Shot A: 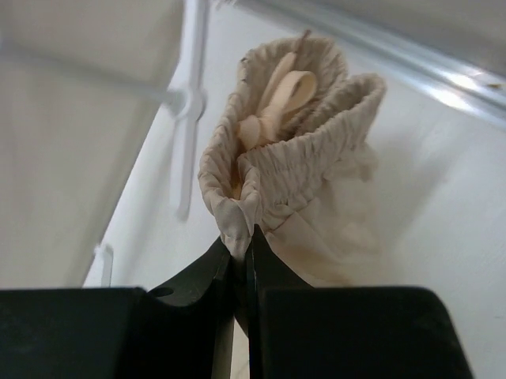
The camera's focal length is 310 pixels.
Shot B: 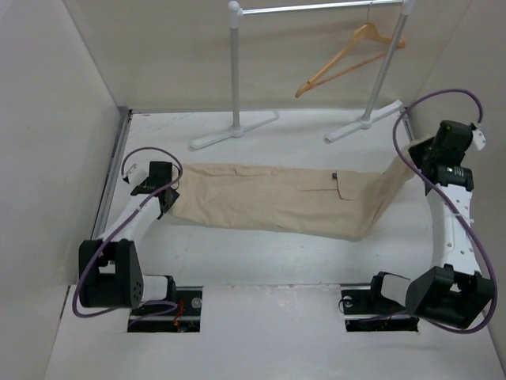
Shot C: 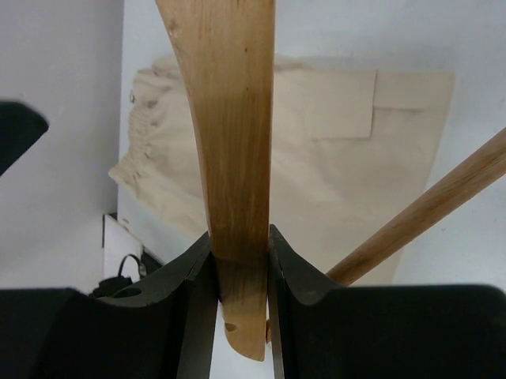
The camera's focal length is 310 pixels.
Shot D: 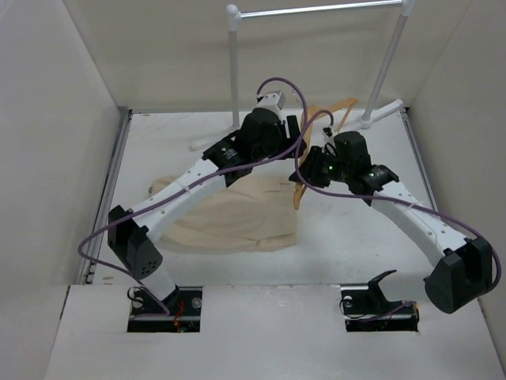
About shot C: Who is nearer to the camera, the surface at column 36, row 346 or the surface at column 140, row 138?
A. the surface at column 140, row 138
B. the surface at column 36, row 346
B.
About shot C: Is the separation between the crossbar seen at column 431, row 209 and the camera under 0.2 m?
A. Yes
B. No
A.
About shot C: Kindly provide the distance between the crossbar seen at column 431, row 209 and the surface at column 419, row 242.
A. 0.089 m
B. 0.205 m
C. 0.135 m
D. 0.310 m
B.
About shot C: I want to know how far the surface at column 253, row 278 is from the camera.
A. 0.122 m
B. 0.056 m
A.
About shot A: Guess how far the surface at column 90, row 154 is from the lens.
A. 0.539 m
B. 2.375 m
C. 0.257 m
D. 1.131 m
A.
